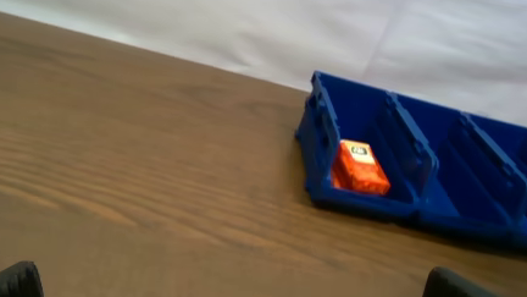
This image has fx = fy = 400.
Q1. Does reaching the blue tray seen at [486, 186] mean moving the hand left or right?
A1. The blue tray is positioned to the gripper's right.

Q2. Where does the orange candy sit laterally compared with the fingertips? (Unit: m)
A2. The lateral shift required before the jaws line up with the orange candy is 0.114 m to the right.

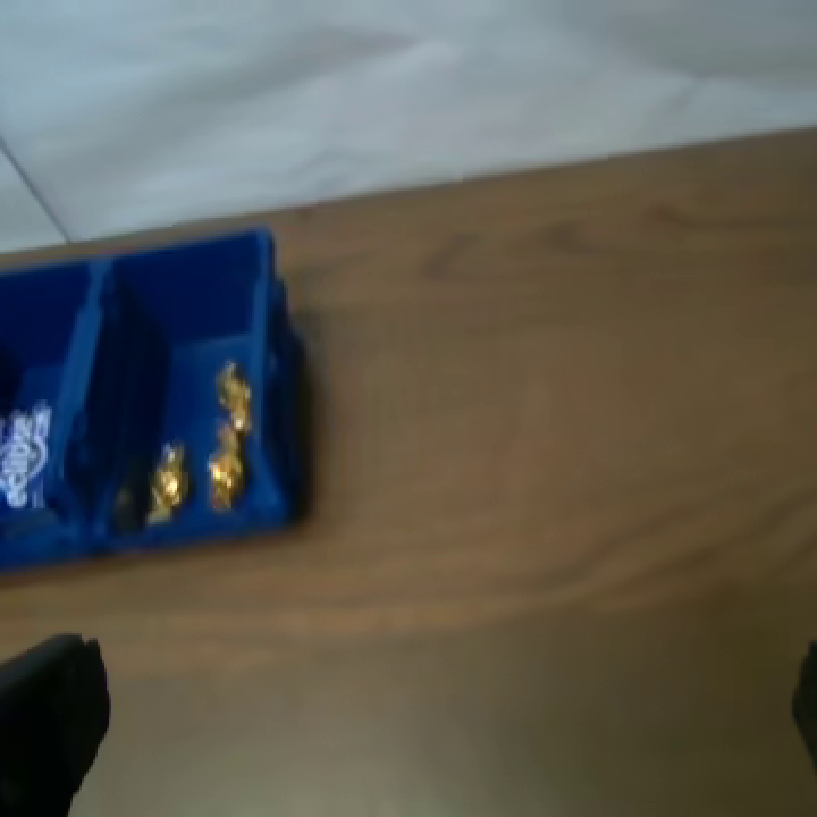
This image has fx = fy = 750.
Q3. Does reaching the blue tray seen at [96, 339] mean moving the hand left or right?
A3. The blue tray is positioned to the gripper's left.

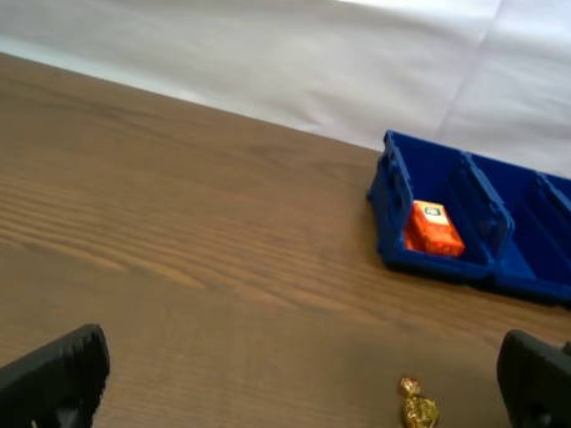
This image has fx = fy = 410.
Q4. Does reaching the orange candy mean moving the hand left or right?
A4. The orange candy is positioned to the gripper's right.

